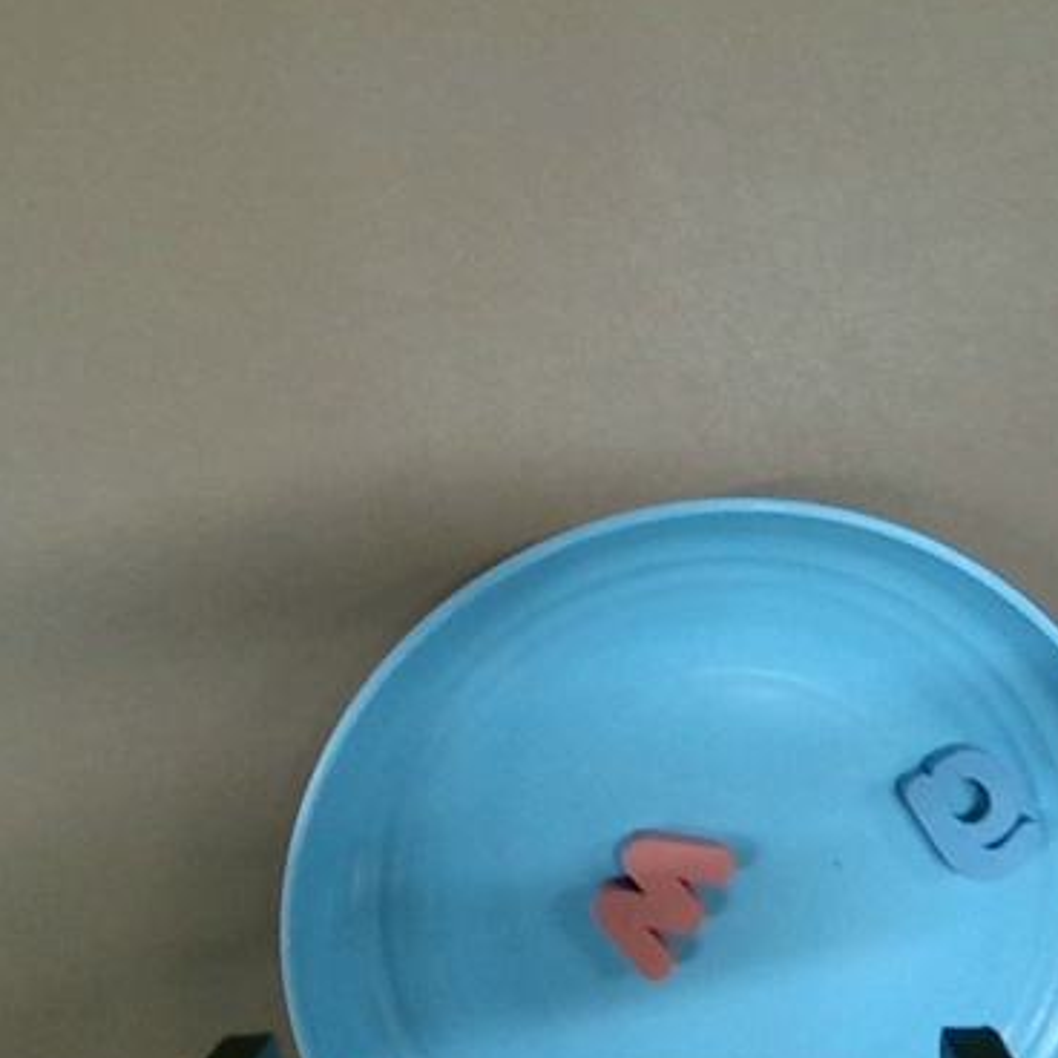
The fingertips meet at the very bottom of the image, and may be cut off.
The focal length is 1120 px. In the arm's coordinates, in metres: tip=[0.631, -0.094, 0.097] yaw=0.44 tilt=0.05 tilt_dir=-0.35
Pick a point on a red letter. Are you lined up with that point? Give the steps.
Red letter: at (668, 904)
Spot straight below the gripper: (620, 833)
Offset right in the image ≈ 0.011 m
Offset up in the image ≈ -0.015 m
Image right, in the arm's axes = (cos(yaw), sin(yaw)) = (cos(0.44), sin(0.44)) = (0.905, 0.426)
Image up, in the arm's axes = (-sin(yaw), cos(yaw)) = (-0.426, 0.905)
Move = offset right × image right + offset up × image up = 0.011 × (0.905, 0.426) + (-0.015) × (-0.426, 0.905) = (0.016, -0.009) m
Goal = tip + move = (0.631, -0.094) + (0.016, -0.009) = (0.647, -0.103) m
Distance to move = √(0.016² + (-0.009)²) = 0.018 m
Lined up (within 0.02 m)? 0.018 < 0.02, so yes
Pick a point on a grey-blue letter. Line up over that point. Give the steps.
Grey-blue letter: at (970, 817)
Spot straight below the gripper: (620, 833)
Offset right in the image ≈ 0.081 m
Offset up in the image ≈ 0.003 m
Image right, in the arm's axes = (cos(yaw), sin(yaw)) = (cos(0.44), sin(0.44)) = (0.905, 0.426)
Image up, in the arm's axes = (-sin(yaw), cos(yaw)) = (-0.426, 0.905)
Move = offset right × image right + offset up × image up = 0.081 × (0.905, 0.426) + 0.003 × (-0.426, 0.905) = (0.072, 0.037) m
Goal = tip + move = (0.631, -0.094) + (0.072, 0.037) = (0.703, -0.057) m
Distance to move = √(0.072² + 0.037²) = 0.081 m
Lined up before moving (within 0.02 m)? 0.081 ≥ 0.02, so no
